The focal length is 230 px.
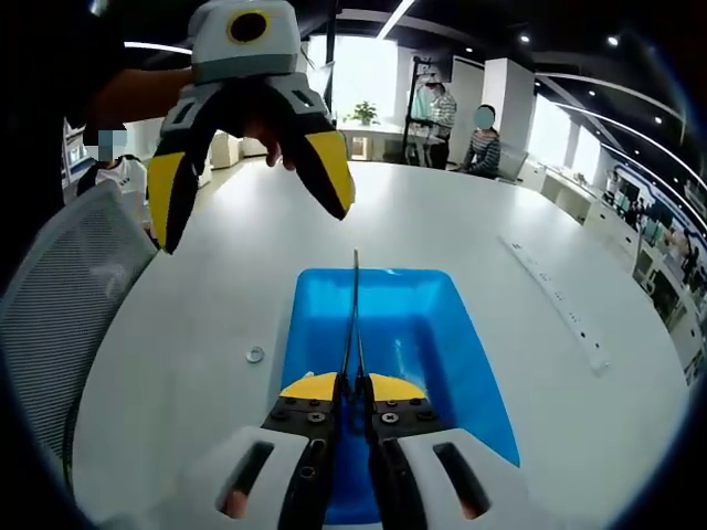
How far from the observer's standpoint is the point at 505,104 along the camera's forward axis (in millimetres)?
2506

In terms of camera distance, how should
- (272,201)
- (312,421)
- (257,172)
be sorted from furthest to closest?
1. (257,172)
2. (272,201)
3. (312,421)

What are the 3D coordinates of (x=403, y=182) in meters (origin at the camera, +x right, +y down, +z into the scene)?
(0.120, -0.217, 0.549)

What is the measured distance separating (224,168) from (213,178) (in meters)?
0.542

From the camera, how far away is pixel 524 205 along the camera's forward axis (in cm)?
54.8

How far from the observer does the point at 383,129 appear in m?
2.111

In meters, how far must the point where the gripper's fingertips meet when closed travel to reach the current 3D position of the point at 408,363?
0.062

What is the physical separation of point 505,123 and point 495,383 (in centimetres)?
434.3

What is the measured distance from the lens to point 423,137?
6.023 feet

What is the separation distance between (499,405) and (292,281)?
22.0 cm

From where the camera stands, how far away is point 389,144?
248.4 centimetres

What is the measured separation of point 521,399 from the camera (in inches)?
5.55

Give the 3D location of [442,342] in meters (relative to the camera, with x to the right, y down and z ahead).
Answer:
(0.070, 0.059, 0.174)

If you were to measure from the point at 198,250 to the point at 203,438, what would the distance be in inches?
10.10

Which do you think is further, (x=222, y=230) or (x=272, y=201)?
(x=272, y=201)

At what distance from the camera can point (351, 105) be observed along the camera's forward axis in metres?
2.563

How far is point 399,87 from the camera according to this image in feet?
9.405

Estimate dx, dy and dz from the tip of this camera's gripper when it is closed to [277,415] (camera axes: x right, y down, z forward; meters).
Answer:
(-0.031, -0.012, -0.060)

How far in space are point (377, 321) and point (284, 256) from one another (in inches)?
5.68

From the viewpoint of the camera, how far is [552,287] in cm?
26.0

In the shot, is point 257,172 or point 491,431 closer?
point 491,431

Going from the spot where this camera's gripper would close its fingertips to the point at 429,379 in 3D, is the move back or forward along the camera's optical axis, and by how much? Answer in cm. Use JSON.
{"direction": "forward", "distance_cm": 3.6}

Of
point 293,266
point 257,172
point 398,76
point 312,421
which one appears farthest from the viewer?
point 398,76

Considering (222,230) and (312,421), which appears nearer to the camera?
(312,421)

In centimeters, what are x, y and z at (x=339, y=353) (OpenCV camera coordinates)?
(-1.3, 6.8, 17.9)

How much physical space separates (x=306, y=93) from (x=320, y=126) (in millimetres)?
40

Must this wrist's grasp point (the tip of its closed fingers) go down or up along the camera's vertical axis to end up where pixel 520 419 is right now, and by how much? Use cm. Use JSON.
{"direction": "down", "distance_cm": 6.2}
